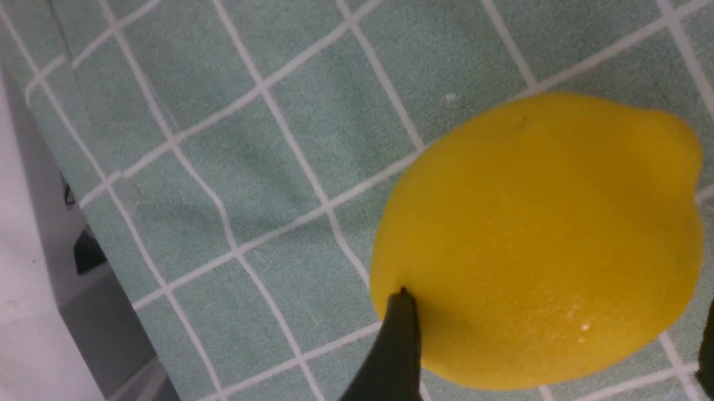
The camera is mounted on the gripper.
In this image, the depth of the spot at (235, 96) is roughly 17.7 centimeters.
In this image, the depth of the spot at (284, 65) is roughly 17.0 centimeters.
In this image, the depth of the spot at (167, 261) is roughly 19.9 centimeters.
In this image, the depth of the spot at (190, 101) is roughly 18.3 centimeters.
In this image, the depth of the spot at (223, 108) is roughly 18.0 centimeters.
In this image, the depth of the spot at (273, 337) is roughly 19.2 centimeters.
